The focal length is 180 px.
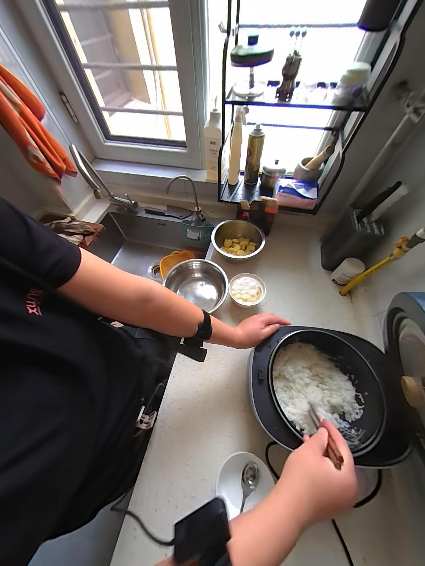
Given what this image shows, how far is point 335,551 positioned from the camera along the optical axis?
399 mm

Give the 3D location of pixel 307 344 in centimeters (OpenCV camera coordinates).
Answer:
(26.8, 17.2, 50.5)

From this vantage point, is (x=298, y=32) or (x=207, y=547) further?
(x=298, y=32)

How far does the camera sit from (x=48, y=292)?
0.667 feet

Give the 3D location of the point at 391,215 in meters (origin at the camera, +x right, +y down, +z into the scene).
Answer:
(0.556, -0.209, 0.559)

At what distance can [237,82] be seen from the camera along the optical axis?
1.775ft

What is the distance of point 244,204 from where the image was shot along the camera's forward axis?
0.729 metres

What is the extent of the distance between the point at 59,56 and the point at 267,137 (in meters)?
0.801

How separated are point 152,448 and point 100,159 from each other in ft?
4.026

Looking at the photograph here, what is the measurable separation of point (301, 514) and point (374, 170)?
31.59 inches

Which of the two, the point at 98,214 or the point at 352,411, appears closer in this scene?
the point at 352,411

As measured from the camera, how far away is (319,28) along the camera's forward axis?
1.484 ft

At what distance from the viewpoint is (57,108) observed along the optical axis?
2.358ft

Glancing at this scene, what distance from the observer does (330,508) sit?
23.1 cm

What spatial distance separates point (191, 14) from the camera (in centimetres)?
43.5

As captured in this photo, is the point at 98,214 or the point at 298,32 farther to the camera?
the point at 98,214

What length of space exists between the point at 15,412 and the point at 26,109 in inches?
36.09

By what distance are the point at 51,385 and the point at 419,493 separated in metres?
0.707

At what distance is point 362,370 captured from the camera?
17.06 inches

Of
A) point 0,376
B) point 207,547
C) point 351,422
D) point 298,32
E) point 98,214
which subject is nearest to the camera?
point 0,376

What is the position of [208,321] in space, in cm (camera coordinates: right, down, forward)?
(-0.8, 8.7, 40.7)

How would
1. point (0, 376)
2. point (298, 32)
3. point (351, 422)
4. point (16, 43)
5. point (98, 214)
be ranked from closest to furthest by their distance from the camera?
point (0, 376)
point (351, 422)
point (298, 32)
point (16, 43)
point (98, 214)

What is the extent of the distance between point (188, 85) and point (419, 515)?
126.0cm
